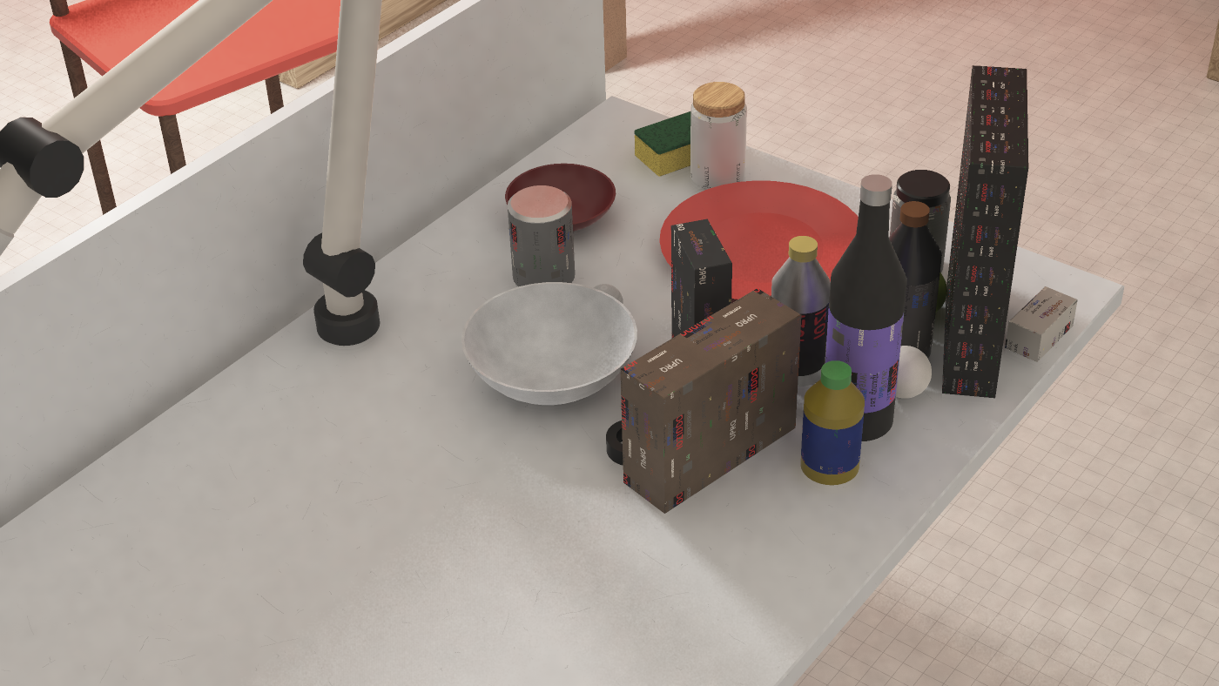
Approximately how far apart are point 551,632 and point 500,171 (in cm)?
81.8

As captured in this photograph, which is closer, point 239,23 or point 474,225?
point 239,23

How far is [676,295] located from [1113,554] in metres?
1.065

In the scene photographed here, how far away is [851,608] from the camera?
5.600ft

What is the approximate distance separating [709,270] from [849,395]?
20.2 centimetres

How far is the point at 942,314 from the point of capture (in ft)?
6.675

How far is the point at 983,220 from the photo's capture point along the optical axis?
1779mm

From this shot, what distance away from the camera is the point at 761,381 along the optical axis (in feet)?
5.906

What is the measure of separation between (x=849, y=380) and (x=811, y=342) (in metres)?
0.152

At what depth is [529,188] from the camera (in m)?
2.062

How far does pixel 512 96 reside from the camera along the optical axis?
2.278 m

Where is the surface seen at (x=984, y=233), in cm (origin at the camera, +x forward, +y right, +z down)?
(178.8, 37.8, -11.0)

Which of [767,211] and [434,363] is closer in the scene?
[434,363]

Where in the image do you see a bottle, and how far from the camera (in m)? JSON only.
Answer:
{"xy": [832, 427], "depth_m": 1.770}

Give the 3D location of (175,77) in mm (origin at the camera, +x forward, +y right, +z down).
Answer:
(1664, -407, -249)

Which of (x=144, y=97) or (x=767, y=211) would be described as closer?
(x=144, y=97)

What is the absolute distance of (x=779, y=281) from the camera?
188.0cm

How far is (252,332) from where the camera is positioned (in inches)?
80.23

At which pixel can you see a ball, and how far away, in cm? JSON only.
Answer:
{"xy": [912, 373], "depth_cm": 188.5}
